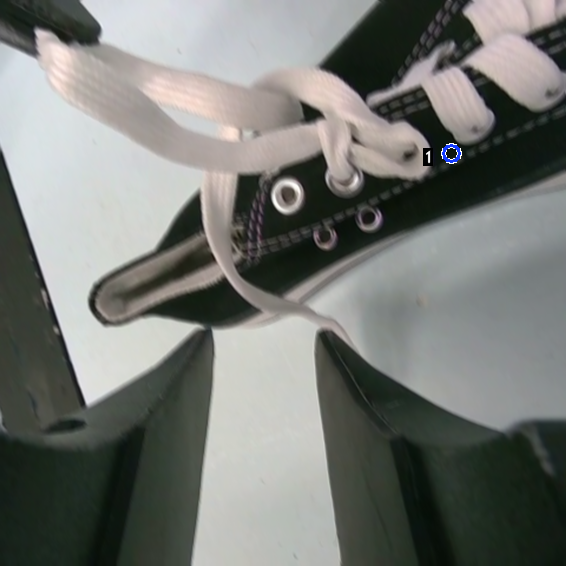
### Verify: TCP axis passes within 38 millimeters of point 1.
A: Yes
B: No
B: No

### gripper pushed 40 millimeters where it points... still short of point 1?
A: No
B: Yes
A: No

